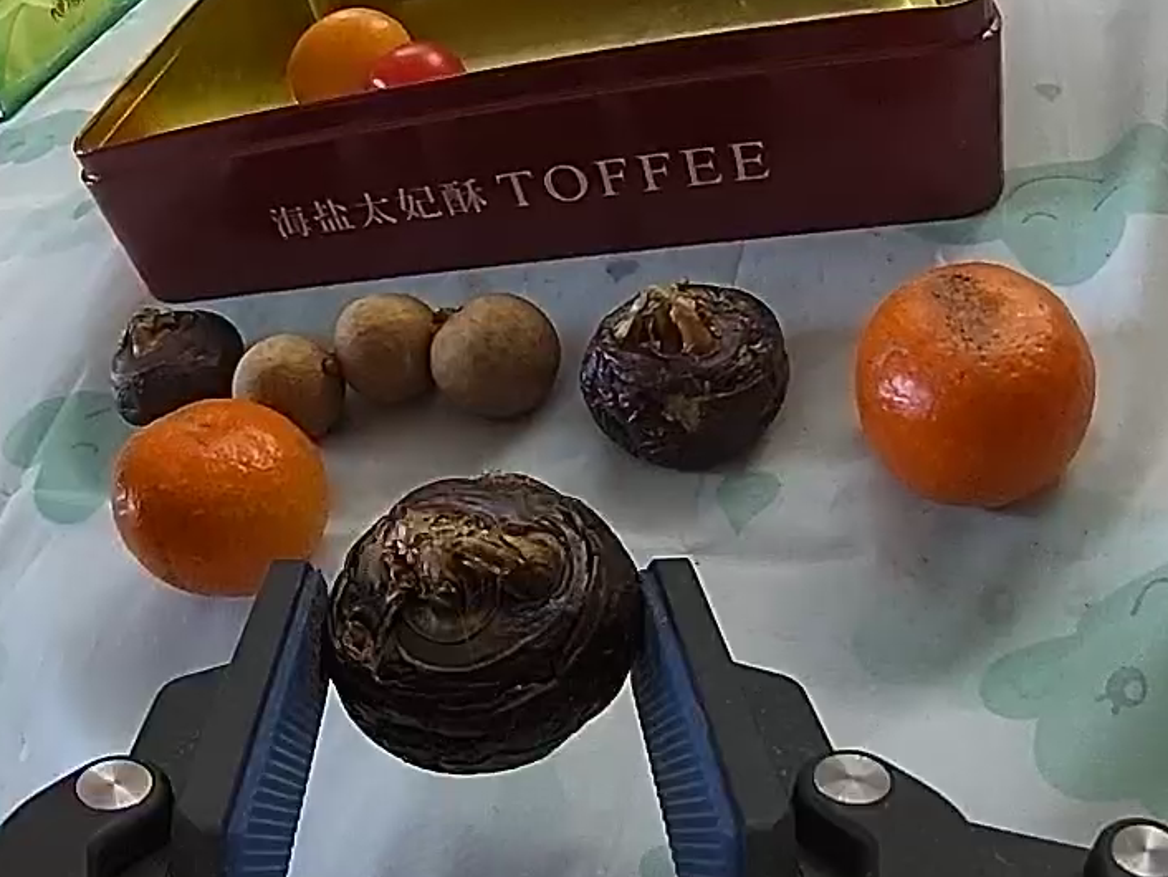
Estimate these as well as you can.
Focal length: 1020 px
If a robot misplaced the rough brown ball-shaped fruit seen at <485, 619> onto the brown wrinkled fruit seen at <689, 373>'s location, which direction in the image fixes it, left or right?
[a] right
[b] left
b
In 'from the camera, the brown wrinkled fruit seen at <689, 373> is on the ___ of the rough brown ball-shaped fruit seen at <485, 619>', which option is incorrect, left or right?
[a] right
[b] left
b
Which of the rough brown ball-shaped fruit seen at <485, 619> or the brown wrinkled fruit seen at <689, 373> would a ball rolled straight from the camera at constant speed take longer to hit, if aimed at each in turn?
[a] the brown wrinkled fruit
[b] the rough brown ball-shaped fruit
a
